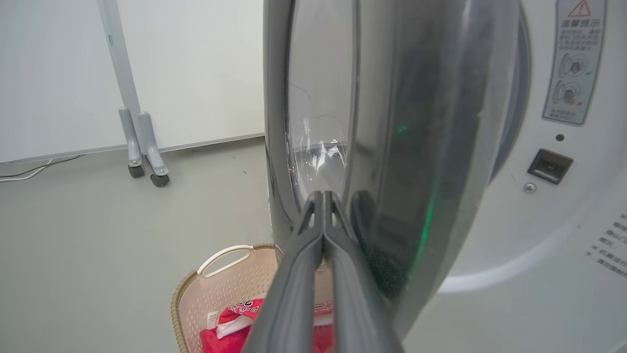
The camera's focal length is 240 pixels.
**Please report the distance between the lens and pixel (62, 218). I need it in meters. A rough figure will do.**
Pixel (62, 218) sits about 0.67 m away.

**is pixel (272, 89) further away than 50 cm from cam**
No

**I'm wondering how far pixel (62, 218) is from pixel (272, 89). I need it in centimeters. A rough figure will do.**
About 76 cm, straight-line.

